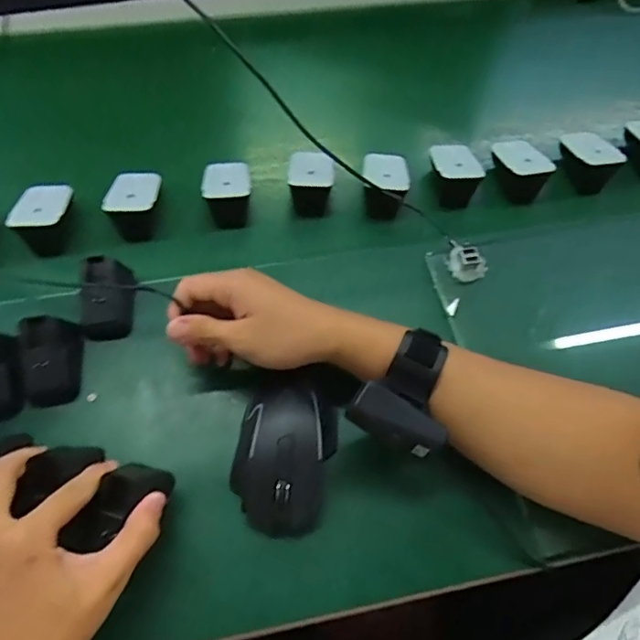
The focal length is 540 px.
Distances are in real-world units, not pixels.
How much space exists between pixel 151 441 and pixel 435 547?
0.239m

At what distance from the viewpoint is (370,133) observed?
2.631 ft

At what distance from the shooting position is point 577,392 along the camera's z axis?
1.275 feet

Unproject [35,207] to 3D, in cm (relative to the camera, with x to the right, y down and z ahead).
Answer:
(-26.4, -10.5, 50.6)

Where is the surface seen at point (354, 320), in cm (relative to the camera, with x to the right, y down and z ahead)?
(2.6, 0.0, 40.9)

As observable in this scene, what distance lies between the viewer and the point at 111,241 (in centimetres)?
52.9

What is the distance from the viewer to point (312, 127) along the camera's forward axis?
81.8 cm

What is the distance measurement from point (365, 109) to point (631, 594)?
648 millimetres

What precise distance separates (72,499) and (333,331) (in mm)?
204

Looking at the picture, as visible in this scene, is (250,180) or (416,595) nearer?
(416,595)

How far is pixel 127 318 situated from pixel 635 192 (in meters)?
0.528

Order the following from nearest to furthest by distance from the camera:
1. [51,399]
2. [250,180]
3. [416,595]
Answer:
[416,595], [51,399], [250,180]

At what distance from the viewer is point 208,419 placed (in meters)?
0.455

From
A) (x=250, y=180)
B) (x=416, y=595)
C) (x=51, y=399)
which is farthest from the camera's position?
(x=250, y=180)

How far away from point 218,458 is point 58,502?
5.09 inches

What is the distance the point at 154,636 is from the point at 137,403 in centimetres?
17.6

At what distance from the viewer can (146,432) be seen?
1.479ft

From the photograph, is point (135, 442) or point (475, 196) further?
point (475, 196)

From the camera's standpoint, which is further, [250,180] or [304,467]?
[250,180]

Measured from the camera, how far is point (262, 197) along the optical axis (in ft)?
1.739

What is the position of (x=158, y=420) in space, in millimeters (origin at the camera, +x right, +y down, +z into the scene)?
(-135, 84, 456)

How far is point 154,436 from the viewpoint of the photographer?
1.475 ft

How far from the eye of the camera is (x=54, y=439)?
445 millimetres
